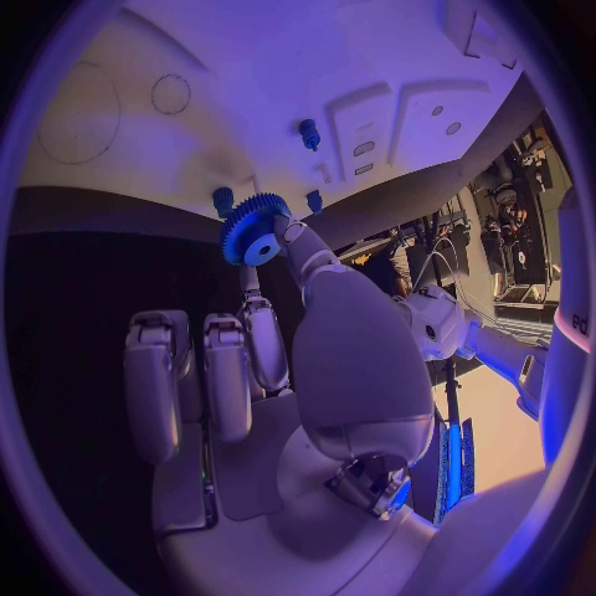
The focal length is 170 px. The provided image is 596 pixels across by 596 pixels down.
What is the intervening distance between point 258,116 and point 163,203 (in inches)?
4.40

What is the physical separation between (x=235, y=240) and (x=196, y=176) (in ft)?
0.22

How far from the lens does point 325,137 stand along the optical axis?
0.12 m

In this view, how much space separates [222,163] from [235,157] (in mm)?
12

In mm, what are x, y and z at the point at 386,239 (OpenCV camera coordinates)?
(846, -428, 1349)

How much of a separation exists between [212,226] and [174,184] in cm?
10.4

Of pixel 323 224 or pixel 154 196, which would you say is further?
pixel 323 224

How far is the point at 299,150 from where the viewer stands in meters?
0.13

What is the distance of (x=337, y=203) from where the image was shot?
0.883 feet

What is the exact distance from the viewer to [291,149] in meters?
0.13

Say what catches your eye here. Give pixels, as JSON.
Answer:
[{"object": "gear", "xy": [255, 229]}]

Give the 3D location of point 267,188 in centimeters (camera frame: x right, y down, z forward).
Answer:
(-3.0, -10.0, 17.4)

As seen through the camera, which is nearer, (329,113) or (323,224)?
(329,113)

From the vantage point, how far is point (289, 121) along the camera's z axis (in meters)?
0.10

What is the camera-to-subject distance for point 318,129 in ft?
0.38

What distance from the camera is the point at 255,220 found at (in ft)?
0.36

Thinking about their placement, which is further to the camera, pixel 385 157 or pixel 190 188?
pixel 385 157

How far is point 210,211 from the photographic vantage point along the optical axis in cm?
17.2
